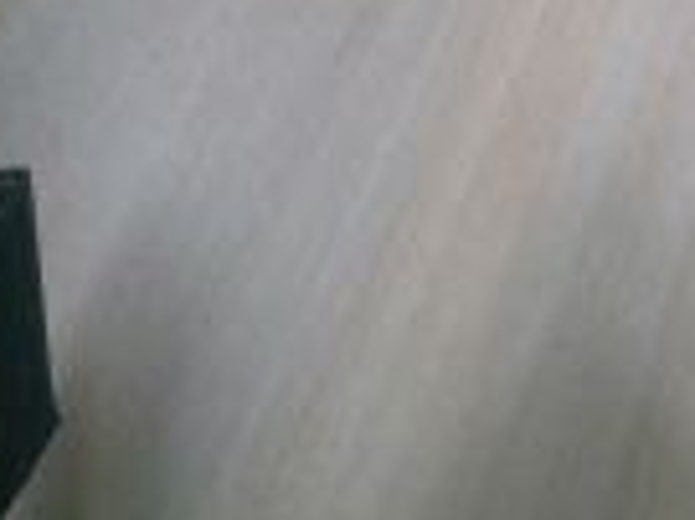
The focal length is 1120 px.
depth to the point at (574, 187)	13 centimeters
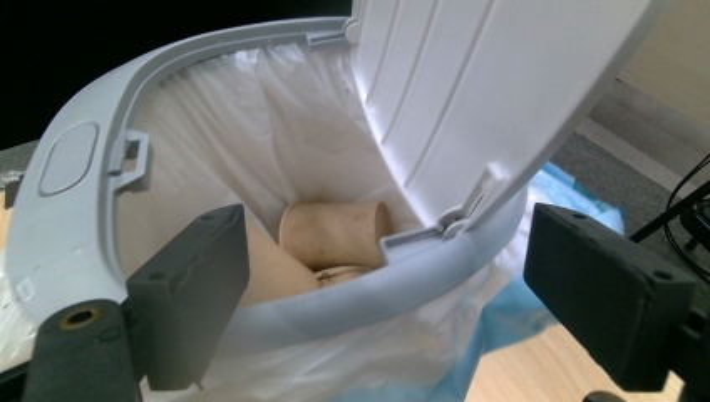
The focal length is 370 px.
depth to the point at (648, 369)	6 centimeters
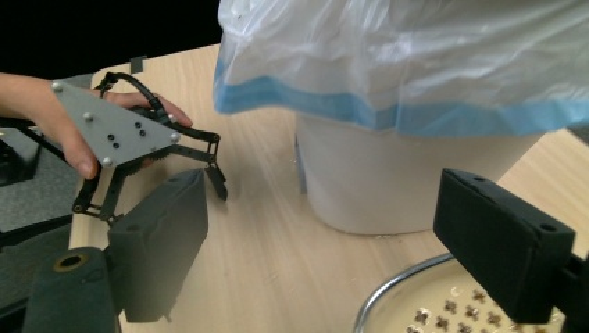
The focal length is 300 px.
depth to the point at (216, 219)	32 centimeters
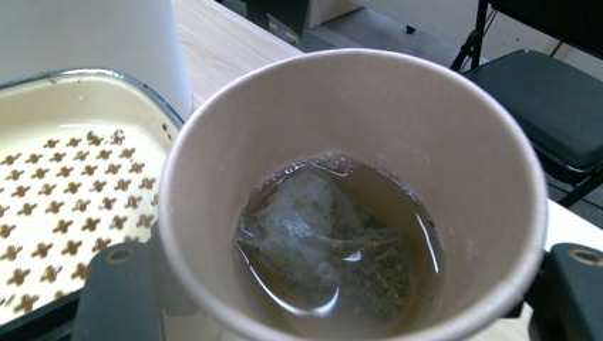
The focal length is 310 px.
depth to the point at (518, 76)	84 centimeters
